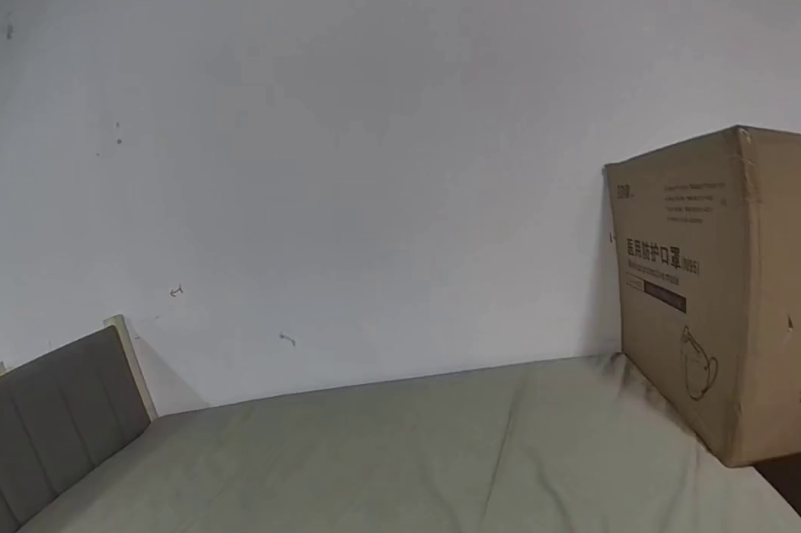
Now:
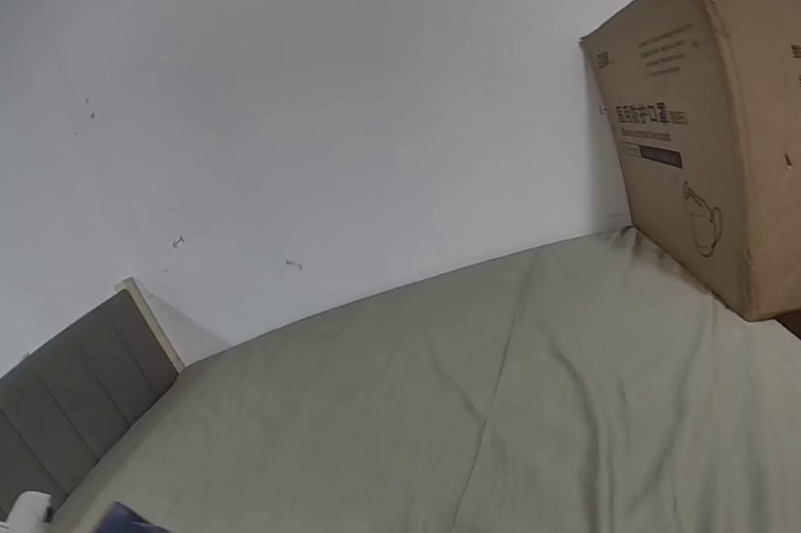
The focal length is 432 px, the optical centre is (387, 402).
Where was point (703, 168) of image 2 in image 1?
[707, 318]
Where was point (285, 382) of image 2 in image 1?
[264, 462]
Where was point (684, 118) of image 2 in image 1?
[696, 268]
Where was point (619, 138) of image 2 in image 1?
[624, 267]
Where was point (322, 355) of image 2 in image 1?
[305, 440]
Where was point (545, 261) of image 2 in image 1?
[536, 380]
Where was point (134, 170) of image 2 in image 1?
[148, 207]
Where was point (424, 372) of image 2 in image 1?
[411, 482]
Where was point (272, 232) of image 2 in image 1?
[273, 302]
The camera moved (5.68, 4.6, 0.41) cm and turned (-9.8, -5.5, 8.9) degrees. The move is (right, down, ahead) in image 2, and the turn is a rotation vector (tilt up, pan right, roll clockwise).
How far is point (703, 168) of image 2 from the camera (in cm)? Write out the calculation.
Match in image 1: (707, 318)
Lens distortion: too large to triangulate
Depth by eye ~ 47.2 cm
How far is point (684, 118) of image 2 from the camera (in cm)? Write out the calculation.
Match in image 1: (696, 268)
Lens distortion: too large to triangulate
Depth by eye ~ 46.4 cm
